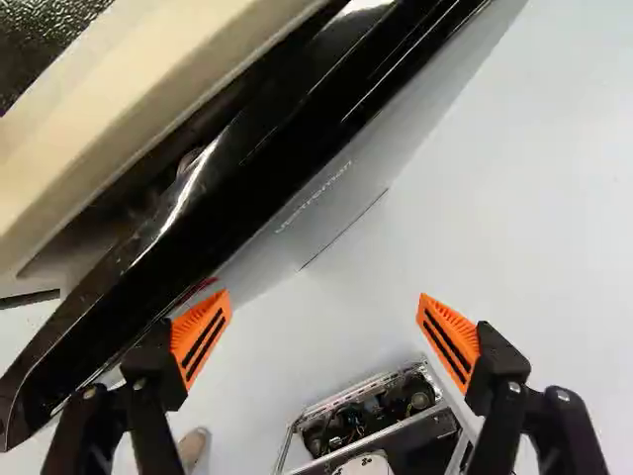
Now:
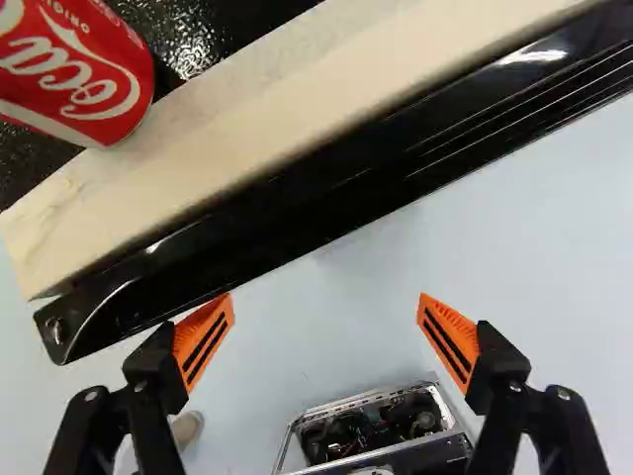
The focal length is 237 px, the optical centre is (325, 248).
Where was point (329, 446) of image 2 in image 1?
[331, 441]
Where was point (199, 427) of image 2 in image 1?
[206, 443]
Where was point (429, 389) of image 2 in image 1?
[420, 369]
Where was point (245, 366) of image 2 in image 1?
[241, 375]
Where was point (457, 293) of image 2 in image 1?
[436, 271]
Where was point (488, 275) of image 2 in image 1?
[463, 249]
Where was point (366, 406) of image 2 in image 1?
[362, 395]
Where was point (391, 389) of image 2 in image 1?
[384, 375]
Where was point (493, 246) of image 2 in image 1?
[463, 220]
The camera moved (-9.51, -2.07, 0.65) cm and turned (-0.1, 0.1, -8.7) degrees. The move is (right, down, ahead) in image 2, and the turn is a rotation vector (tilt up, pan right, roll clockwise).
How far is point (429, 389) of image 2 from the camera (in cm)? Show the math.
Same point in image 1: (420, 369)
Lens distortion: small
Corrected for the turn = (420, 369) rotated by (0.1, -0.1, 8.7) degrees = (400, 381)
Disparity in x = 400 − 429 = -29 px
Pixels from centre = 400 − 325 = 75 px
Depth = (focal length × move right − pixels from centre × move ahead) / disparity = (237 × (-9.51) − 75 × 0.65) / (-29) = (-2253.87 − 48.75) / (-29) = -2302.62 / (-29) = 79.4 cm
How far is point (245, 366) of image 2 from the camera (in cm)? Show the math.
Same point in image 1: (241, 375)
Lens distortion: small
Corrected for the turn = (241, 375) rotated by (0.1, -0.1, 8.7) degrees = (222, 360)
Disparity in x = 222 − 245 = -23 px
Pixels from centre = 222 − 325 = -103 px
Depth = (focal length × move right − pixels from centre × move ahead) / disparity = (237 × (-9.51) − (-103) × 0.65) / (-23) = (-2253.87 − (-66.95)) / (-23) = -2186.92 / (-23) = 95.1 cm
